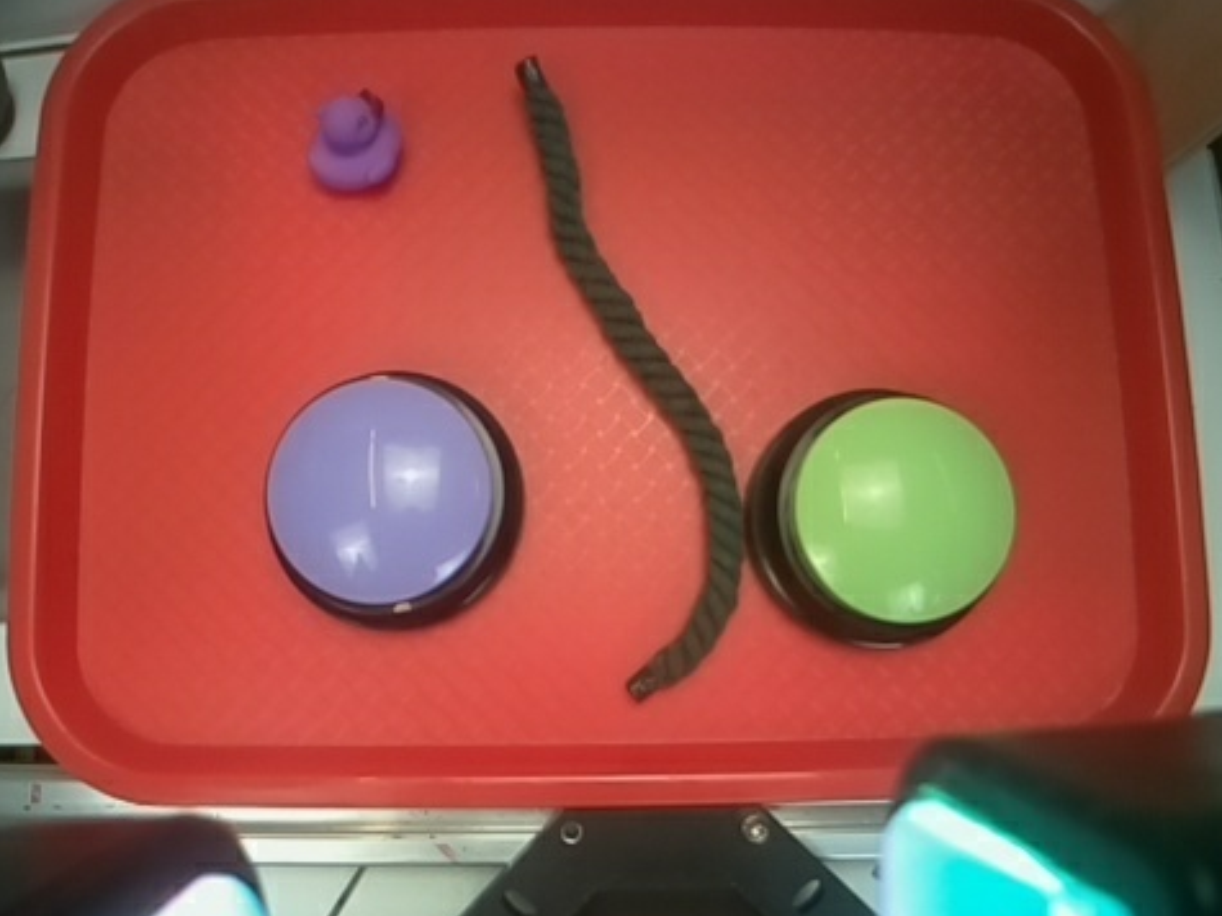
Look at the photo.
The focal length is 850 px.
Can you estimate how wide the purple button at (389, 495) actually is? Report lengths in centimetres. Round it. Leave out the unit. Answer: 8
depth from camera for the red tray
Report lengths in centimetres. Round it. Leave out the unit. Answer: 32
What's the range from the camera to the green button at (891, 510)? Report lengths in centimetres. Round it. Leave out the unit. Answer: 28
Give the depth of the purple button at (389, 495) relative to the camera. Report lengths in centimetres. Round it. Leave out the unit. Answer: 28
